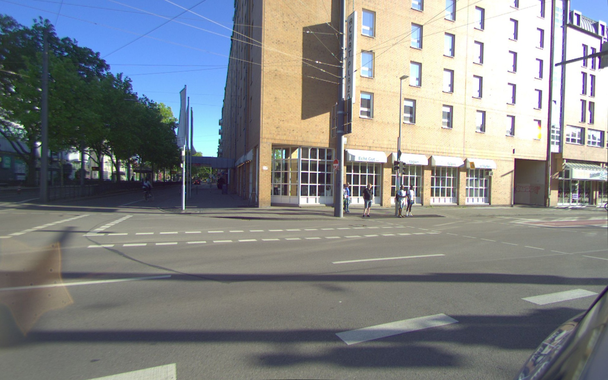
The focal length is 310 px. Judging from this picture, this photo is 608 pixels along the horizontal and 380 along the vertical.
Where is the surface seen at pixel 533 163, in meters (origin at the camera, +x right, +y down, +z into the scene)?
(23.51, -2.21, 31.61)

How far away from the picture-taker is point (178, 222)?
1239cm

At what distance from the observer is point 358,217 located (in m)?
16.4

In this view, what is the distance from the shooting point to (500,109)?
1074 inches

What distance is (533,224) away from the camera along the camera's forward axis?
1450 cm

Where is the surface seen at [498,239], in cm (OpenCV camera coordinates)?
(612, 159, 969)

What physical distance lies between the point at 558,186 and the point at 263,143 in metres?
31.1

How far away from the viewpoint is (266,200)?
1924 cm

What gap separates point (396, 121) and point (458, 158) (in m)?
6.40

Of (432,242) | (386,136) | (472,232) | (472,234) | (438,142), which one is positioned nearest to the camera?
(432,242)

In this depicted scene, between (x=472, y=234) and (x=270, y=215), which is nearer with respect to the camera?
(x=472, y=234)

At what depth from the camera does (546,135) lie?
97.7ft

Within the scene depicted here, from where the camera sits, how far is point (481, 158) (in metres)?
26.2

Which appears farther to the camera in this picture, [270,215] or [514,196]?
[514,196]

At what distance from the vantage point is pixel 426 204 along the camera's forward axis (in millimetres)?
24168

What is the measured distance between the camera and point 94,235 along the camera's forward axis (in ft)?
28.8

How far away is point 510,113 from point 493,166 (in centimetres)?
551

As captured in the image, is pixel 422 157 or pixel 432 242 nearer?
pixel 432 242

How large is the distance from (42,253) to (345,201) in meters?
14.4

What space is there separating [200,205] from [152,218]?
20.1 ft

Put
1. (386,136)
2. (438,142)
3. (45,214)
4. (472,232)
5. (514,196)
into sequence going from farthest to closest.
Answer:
(514,196)
(438,142)
(386,136)
(45,214)
(472,232)

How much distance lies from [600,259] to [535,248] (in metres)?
1.37

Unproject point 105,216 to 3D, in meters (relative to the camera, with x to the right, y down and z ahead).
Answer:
(-8.51, 1.28, 13.80)
